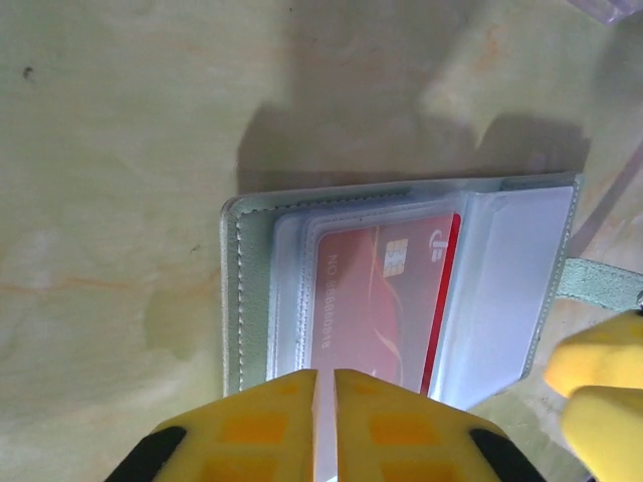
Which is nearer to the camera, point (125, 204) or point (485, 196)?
point (125, 204)

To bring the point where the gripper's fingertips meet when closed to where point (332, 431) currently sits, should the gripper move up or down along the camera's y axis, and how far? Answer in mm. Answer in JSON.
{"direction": "down", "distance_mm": 28}

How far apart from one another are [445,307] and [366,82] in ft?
0.259

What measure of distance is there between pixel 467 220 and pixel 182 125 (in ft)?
0.298

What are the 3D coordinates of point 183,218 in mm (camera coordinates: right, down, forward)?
(-30, -5, 86)

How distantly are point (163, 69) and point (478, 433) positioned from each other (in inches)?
3.36

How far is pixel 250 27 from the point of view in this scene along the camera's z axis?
8.1 centimetres

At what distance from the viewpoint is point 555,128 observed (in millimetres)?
152

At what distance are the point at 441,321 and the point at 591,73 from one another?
4.55 inches

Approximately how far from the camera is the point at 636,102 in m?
0.181

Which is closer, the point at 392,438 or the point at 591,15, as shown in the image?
the point at 392,438

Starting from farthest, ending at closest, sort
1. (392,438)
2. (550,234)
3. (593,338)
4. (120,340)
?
1. (550,234)
2. (593,338)
3. (120,340)
4. (392,438)

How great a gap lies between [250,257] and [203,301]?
0.017 m

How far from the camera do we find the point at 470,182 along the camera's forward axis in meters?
0.130

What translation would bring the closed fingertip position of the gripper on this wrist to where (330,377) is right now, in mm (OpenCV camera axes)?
(1, 9, 16)

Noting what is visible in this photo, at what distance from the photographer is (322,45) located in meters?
0.091

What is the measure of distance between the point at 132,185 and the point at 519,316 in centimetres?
15.8

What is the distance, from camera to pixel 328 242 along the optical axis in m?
0.097

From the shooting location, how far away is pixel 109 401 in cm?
9.0

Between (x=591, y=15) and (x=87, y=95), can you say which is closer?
(x=87, y=95)

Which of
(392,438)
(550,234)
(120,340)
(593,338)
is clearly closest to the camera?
(392,438)

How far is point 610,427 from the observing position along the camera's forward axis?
94mm

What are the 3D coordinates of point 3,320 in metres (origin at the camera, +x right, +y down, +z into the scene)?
(-0.060, 0.015, 0.074)

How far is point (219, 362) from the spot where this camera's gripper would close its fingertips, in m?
0.029

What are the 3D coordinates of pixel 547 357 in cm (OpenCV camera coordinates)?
(12.6, 6.6, 21.9)

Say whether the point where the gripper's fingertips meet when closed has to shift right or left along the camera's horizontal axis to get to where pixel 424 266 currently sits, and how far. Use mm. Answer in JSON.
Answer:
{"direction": "right", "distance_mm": 30}

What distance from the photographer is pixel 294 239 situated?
0.092m
